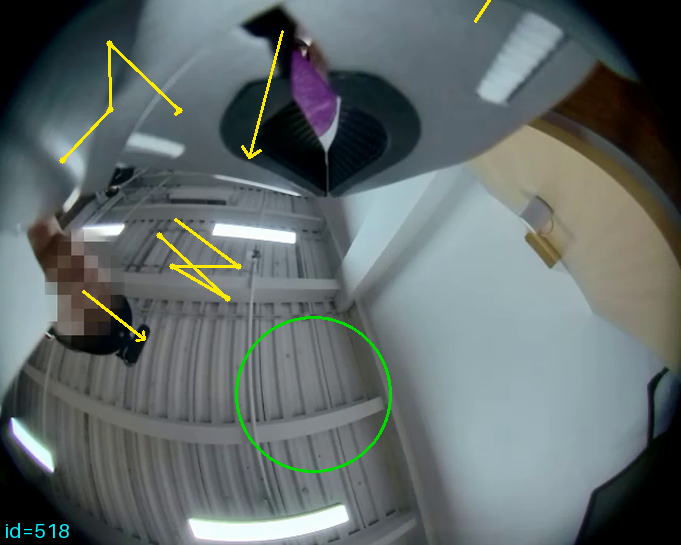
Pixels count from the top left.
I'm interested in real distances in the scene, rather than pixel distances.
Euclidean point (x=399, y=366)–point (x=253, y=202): 13.4 feet
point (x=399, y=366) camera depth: 4.8 feet
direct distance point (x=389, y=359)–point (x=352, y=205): 7.4 feet
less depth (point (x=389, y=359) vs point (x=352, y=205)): point (x=389, y=359)
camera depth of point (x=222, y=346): 4.9 feet
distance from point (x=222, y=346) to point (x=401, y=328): 6.3 feet
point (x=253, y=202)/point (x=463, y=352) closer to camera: point (x=463, y=352)
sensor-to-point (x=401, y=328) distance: 4.9 feet
